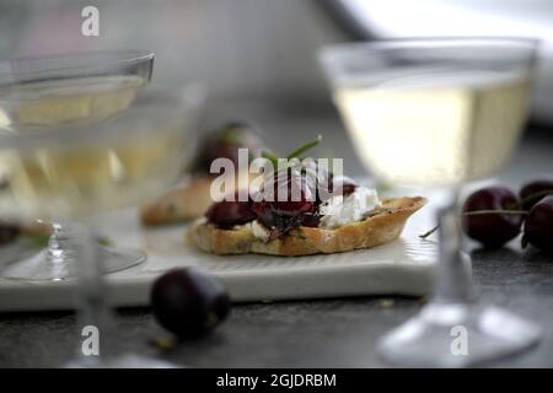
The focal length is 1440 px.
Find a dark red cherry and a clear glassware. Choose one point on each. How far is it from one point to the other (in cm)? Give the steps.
Dark red cherry: pixel (189, 302), depth ≈ 53.0 cm
Clear glassware: pixel (447, 151), depth ≈ 50.4 cm
Difference in the image plane ≈ 10.7 cm
Depth difference = 53.0 − 50.4 = 2.6 cm
Straight-line distance = √(difference in the image plane² + depth difference²) = √(10.7² + 2.6²) = 11.0 cm
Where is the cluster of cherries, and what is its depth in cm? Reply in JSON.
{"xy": [283, 198], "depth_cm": 59.7}
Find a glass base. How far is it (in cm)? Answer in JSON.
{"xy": [457, 337], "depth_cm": 50.5}
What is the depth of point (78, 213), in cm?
48.8
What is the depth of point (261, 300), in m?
0.582
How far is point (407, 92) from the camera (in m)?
0.498
